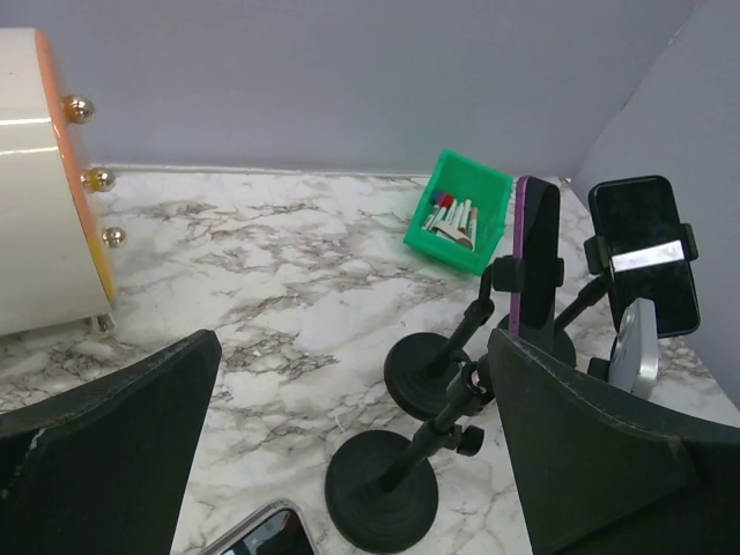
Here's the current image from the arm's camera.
Roughly how much farther back than the spot at pixel x=81, y=518 is the spot at pixel x=539, y=313? [centimetres] Round it. Write numbers in words.

twenty-nine centimetres

Give me the range from the camera to the spot at pixel x=423, y=385. [centimetres] Round it. Write numbers in words.

fifty-one centimetres

Determine whether the spot at pixel x=560, y=431 is positioned farther from the camera than the spot at pixel x=354, y=117.

no

I need to know: is the spot at pixel x=130, y=450 over 6 centimetres from the camera?

yes

Work out how far the spot at pixel x=256, y=249 is from the camera's viewpoint. [centimetres] Round it. Write numbers in words.

fifty-nine centimetres

Give the 3D distance separating the spot at pixel x=423, y=385 and the spot at pixel x=539, y=313. [centimetres] Round it. Write numbers in words.

nineteen centimetres

Distance from the spot at pixel x=354, y=117 to the spot at pixel x=256, y=249? [centimetres] Round it. Write numbers in words.

twenty-five centimetres

